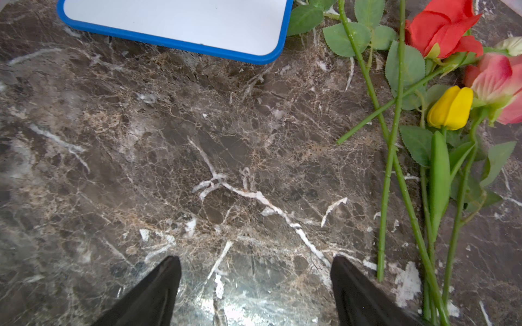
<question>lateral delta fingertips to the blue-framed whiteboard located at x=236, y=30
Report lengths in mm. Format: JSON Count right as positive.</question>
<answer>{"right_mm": -16}</answer>
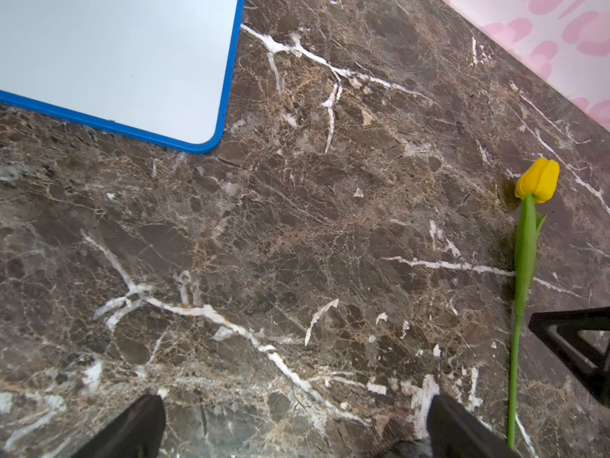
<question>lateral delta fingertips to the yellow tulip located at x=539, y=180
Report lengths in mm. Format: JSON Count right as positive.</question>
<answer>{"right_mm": 257}</answer>
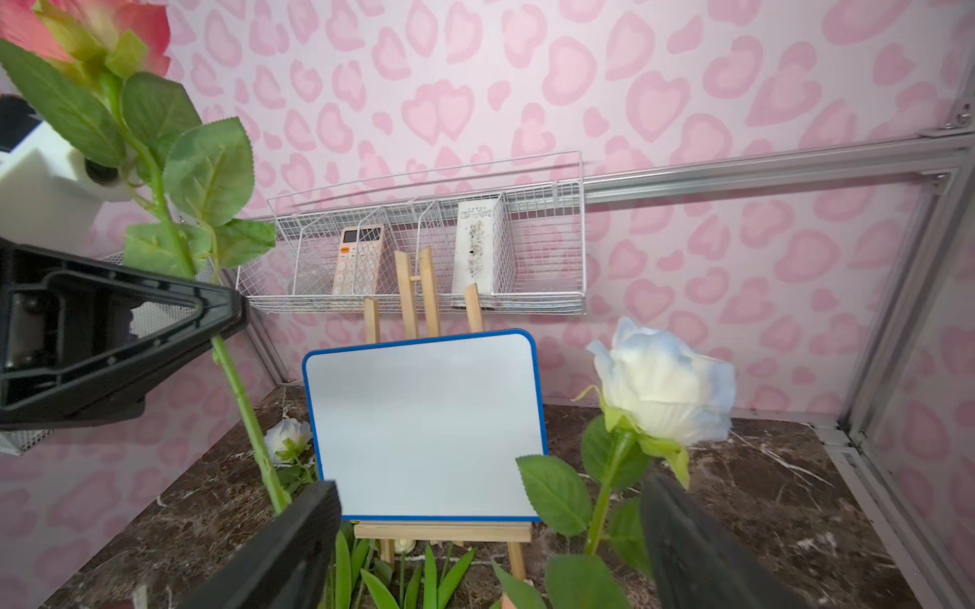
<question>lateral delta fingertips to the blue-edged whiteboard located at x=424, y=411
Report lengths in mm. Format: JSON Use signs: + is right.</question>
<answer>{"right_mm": -74}</answer>
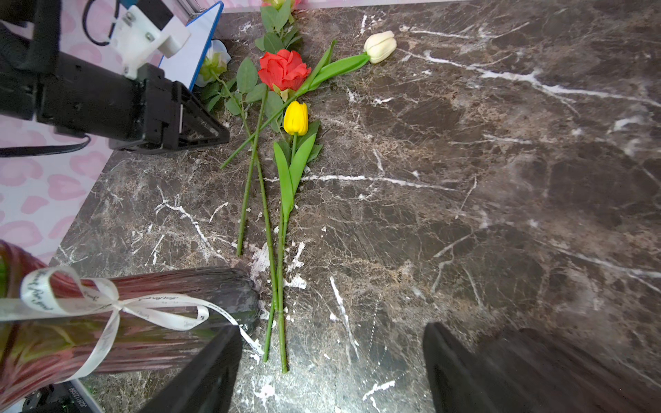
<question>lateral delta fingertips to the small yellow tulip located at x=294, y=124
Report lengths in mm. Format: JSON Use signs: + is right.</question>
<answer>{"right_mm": -50}</answer>
